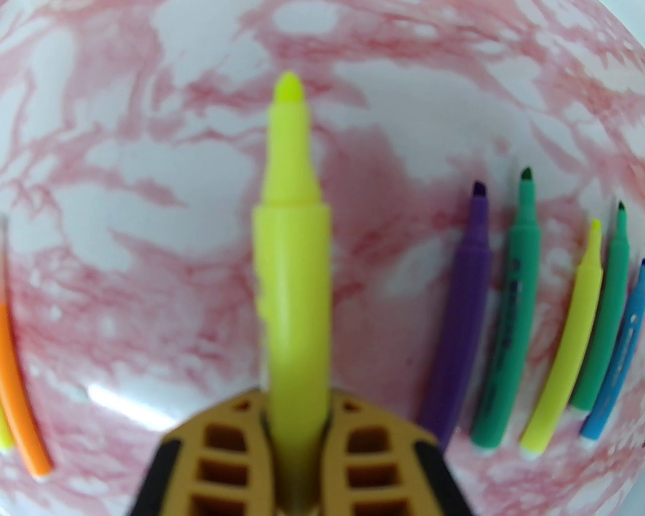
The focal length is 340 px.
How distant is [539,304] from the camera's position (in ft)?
0.39

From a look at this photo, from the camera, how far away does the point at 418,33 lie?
125 mm

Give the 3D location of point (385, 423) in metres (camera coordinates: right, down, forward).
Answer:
(0.019, 0.042, 0.068)

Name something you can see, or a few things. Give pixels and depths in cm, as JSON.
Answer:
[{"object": "yellow pen", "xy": [292, 252], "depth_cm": 6.3}]

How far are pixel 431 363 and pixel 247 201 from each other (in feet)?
0.30

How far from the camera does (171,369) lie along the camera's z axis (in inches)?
4.40

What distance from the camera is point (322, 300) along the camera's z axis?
6.5 centimetres

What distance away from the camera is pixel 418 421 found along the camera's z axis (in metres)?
0.11

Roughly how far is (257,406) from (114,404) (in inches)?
3.07

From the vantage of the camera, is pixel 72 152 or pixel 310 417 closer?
pixel 310 417

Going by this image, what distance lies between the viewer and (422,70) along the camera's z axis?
0.405ft

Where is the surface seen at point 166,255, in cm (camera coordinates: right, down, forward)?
(-4.9, 0.4, 11.4)

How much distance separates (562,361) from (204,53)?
20.8 centimetres

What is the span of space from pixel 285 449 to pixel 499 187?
0.12 meters

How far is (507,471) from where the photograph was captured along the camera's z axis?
11.3 centimetres

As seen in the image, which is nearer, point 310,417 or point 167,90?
point 310,417

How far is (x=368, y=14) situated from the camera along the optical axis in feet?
0.41

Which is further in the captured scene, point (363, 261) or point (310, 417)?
point (363, 261)
